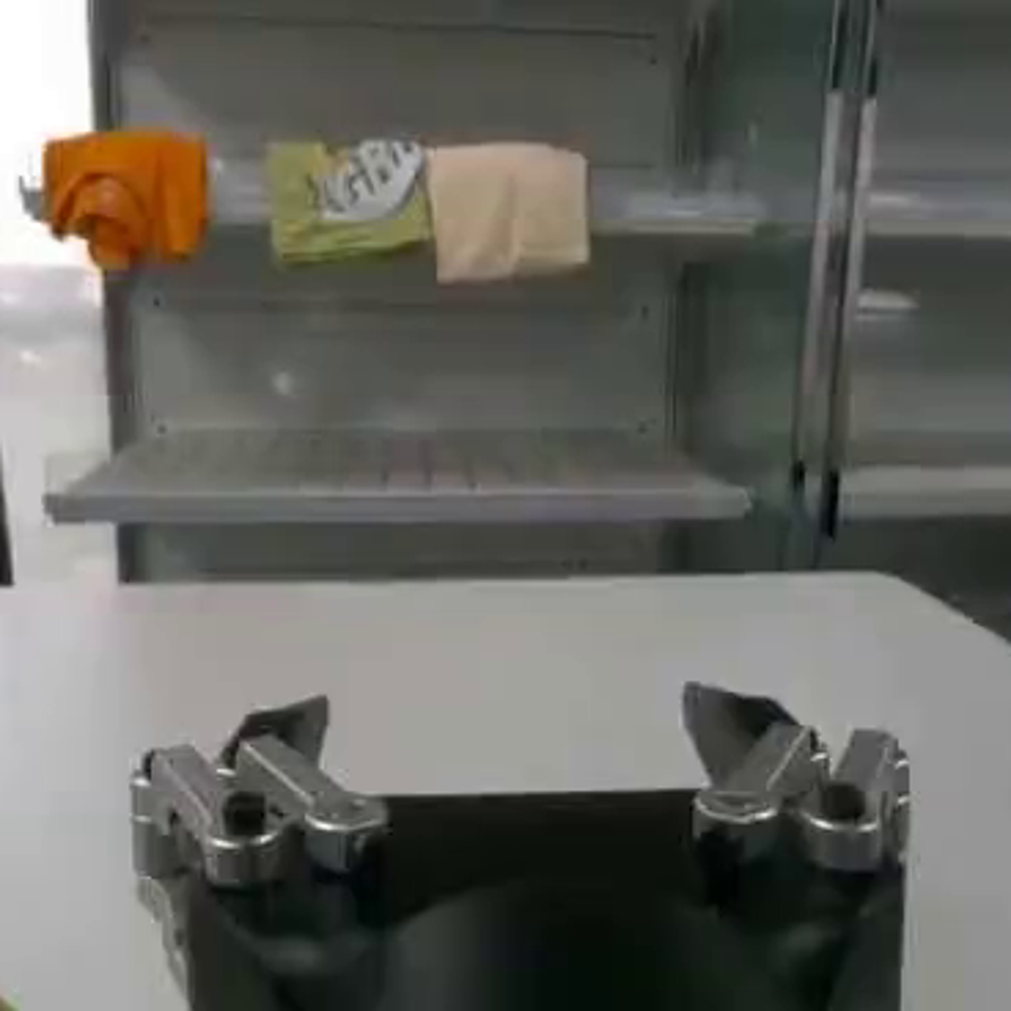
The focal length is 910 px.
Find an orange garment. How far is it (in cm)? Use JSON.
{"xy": [130, 193], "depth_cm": 104.8}
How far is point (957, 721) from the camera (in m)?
0.441
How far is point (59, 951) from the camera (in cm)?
28.2
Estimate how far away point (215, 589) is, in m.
0.619
